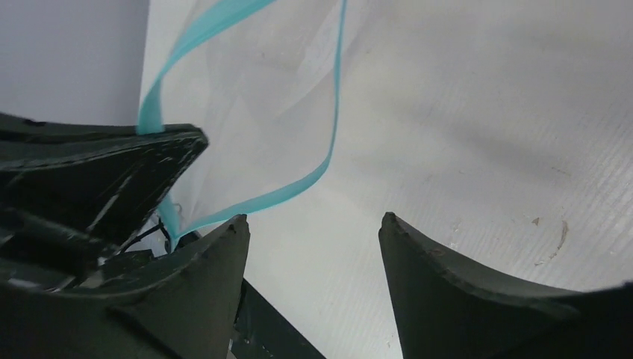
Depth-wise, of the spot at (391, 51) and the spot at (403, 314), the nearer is the spot at (403, 314).
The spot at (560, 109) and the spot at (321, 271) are 25 centimeters apart.
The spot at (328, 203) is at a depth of 32 centimeters.
